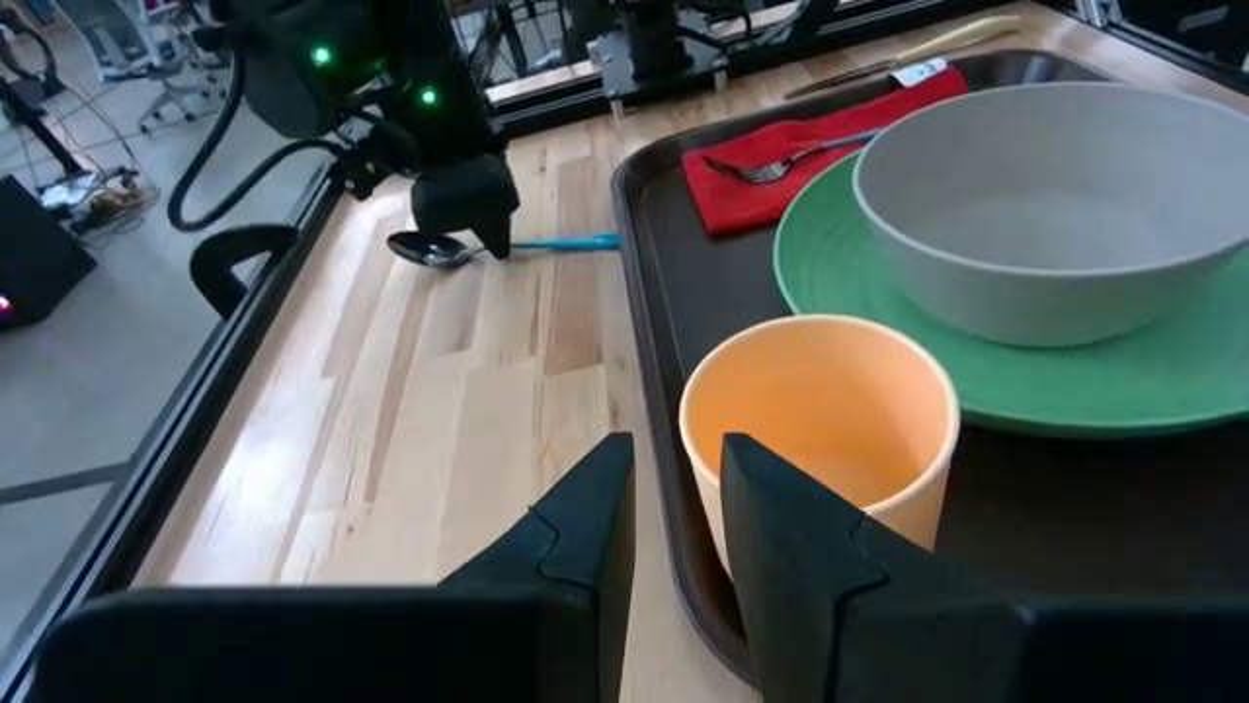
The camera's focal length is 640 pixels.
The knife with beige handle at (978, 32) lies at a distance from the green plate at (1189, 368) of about four hundred fifteen millimetres.
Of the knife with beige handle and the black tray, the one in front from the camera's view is the black tray.
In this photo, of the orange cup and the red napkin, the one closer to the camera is the orange cup.
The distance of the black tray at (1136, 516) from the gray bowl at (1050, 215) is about one hundred eighty-nine millimetres.
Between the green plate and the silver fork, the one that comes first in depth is the green plate.
